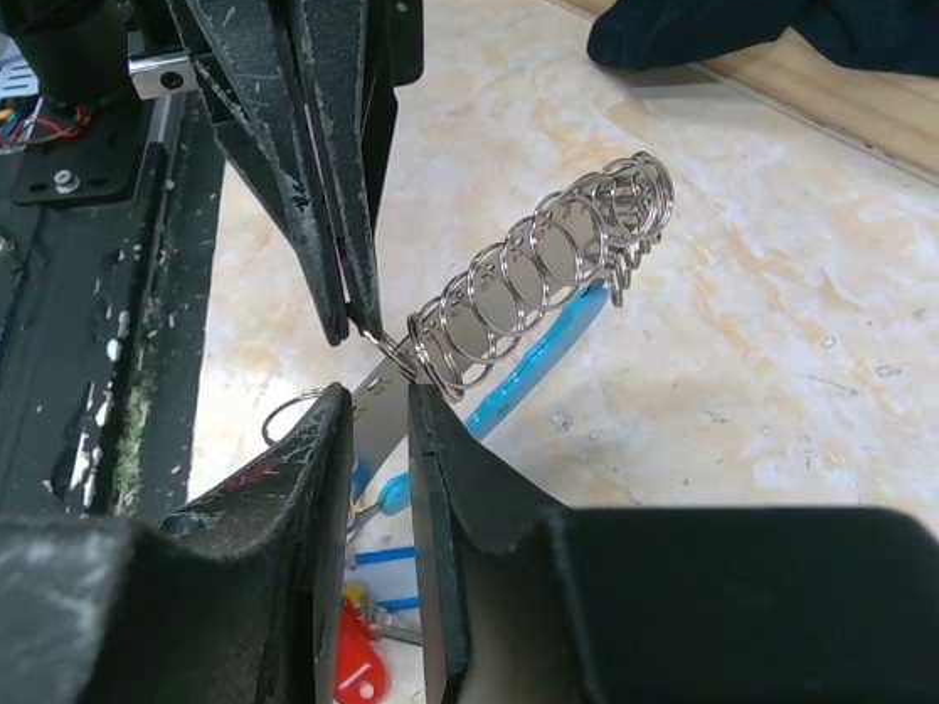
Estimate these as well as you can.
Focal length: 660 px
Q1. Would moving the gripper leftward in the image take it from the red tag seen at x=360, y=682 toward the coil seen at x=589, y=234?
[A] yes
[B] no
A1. B

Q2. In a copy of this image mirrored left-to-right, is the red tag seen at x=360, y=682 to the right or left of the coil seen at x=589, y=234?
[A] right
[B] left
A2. A

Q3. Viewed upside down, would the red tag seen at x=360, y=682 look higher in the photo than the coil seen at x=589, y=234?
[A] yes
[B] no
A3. A

